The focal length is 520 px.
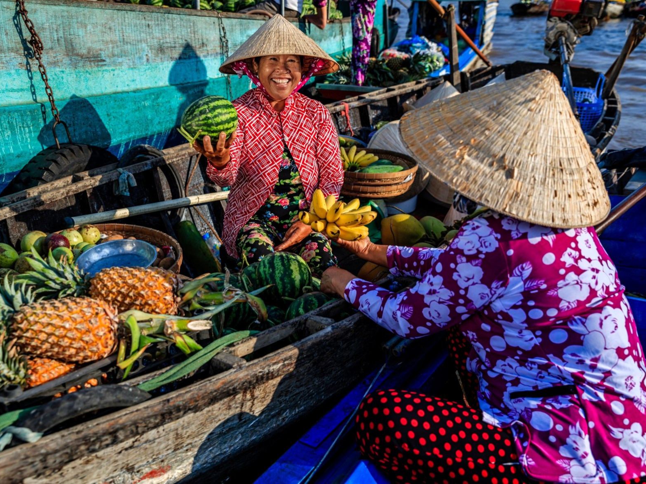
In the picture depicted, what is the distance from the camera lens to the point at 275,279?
2921mm

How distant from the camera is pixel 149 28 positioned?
19.0 ft

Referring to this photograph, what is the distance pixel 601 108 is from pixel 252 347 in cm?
761

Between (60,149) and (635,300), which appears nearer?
(635,300)

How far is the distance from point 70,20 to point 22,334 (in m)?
4.21

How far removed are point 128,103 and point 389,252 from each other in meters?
4.24

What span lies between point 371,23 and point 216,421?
8297mm

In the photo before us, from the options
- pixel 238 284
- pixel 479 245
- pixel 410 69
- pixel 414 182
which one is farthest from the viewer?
pixel 410 69

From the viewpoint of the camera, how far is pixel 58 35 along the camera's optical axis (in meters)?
4.89

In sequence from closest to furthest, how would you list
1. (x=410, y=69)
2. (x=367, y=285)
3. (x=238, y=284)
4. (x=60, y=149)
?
1. (x=367, y=285)
2. (x=238, y=284)
3. (x=60, y=149)
4. (x=410, y=69)

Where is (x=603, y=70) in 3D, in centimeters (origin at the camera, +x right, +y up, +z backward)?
(950, 582, -1788)

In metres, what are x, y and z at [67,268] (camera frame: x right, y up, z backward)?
(-1.09, -0.11, -2.21)

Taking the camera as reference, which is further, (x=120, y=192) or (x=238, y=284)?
(x=120, y=192)

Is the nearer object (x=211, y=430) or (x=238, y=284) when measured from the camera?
(x=211, y=430)

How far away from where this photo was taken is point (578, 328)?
6.41 ft

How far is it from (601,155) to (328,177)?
14.5 feet

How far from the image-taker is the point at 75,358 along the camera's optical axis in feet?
6.08

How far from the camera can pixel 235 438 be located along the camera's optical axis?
2278 mm

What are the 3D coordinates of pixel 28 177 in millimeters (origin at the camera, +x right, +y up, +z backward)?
(-2258, 493, -3951)

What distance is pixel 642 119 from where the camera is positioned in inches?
499

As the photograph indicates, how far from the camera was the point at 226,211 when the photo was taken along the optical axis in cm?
367

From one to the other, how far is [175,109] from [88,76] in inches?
51.4

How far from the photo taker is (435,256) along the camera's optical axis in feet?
7.64
